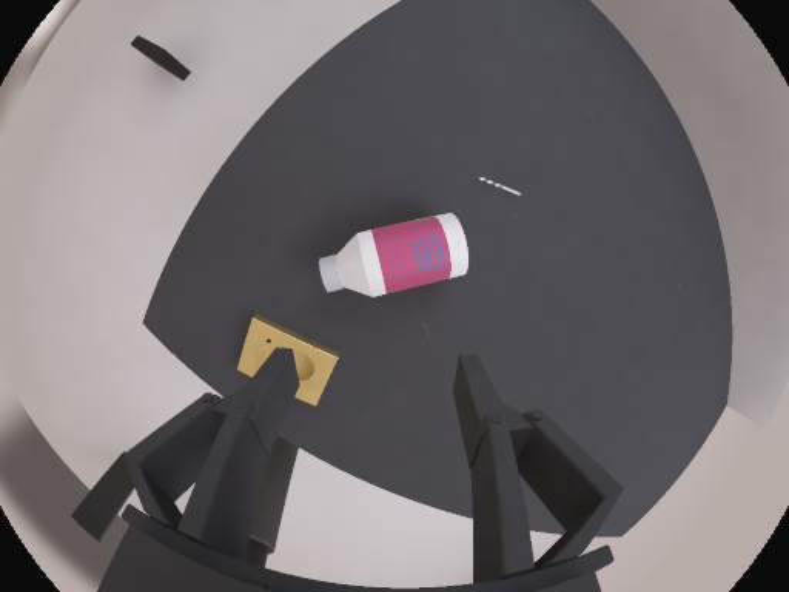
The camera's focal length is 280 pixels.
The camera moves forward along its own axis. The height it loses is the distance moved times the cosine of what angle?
14°
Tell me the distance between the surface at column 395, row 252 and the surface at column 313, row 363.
142 mm
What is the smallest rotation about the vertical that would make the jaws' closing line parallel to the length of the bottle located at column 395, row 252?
14°
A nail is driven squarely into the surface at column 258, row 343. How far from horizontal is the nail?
90°
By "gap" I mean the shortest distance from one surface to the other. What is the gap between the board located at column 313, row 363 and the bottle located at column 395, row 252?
63 mm
